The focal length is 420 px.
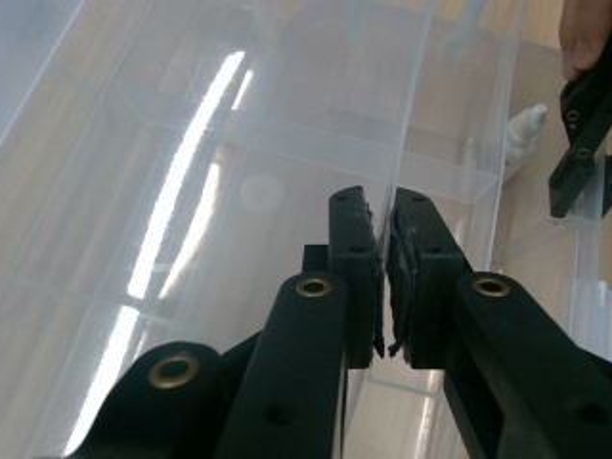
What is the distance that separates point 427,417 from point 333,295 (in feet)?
0.770

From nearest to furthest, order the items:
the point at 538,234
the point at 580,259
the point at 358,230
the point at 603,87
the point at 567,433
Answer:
the point at 567,433
the point at 358,230
the point at 603,87
the point at 580,259
the point at 538,234

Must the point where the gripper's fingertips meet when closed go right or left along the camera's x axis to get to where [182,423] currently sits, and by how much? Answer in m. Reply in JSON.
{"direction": "left", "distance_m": 0.036}

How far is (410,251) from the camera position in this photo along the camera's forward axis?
8.8 cm

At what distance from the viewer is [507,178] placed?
294mm

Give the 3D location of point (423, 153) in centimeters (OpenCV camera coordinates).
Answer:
(9.3, -5.9, 31.9)

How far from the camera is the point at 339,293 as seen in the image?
0.075 meters

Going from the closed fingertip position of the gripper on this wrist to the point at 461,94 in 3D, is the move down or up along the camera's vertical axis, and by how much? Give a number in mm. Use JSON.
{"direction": "up", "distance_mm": 113}

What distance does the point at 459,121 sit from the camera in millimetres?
325

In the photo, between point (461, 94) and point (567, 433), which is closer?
point (567, 433)

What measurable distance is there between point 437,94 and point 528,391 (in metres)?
0.320

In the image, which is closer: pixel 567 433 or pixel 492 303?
pixel 567 433

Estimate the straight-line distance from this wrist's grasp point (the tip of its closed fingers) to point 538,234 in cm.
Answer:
24.1

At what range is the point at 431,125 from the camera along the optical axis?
32.6cm

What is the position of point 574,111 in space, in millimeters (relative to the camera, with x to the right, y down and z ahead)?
(128, -56, 186)

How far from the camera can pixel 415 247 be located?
0.084 m

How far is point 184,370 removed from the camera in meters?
0.063

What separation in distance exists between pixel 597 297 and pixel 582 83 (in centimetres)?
10.1

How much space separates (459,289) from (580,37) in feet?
0.521

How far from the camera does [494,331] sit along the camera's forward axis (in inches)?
2.42

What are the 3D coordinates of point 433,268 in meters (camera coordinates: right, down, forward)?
(0.025, 0.008, 0.080)

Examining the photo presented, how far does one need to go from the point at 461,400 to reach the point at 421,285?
0.073ft

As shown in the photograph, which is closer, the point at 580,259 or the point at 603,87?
the point at 603,87

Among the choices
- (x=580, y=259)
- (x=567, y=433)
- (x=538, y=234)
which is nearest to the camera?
(x=567, y=433)

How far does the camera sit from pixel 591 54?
0.163 m

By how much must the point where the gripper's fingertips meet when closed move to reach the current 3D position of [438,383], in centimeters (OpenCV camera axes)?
(6.9, 10.2, 16.2)
